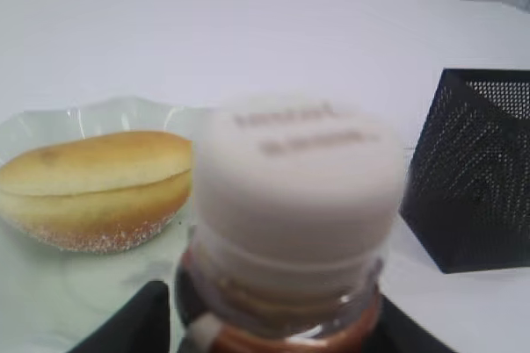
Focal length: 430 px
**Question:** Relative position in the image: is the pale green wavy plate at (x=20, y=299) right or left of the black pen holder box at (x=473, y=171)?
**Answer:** left

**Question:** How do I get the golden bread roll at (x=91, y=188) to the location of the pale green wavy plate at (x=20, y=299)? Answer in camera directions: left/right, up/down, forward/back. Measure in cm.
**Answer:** left 3.3 / down 5.8 / back 0.9

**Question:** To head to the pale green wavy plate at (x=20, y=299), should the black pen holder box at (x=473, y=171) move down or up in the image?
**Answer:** down

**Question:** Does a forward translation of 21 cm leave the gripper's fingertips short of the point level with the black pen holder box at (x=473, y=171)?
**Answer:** nope

